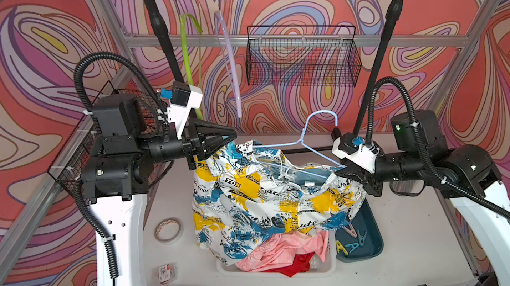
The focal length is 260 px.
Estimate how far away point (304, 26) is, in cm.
90.2
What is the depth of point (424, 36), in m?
0.920
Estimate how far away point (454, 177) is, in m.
0.387
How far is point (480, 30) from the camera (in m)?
0.868
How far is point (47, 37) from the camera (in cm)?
62.5
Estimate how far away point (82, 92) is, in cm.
37.2
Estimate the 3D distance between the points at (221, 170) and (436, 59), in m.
0.925
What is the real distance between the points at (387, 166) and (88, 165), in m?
0.497
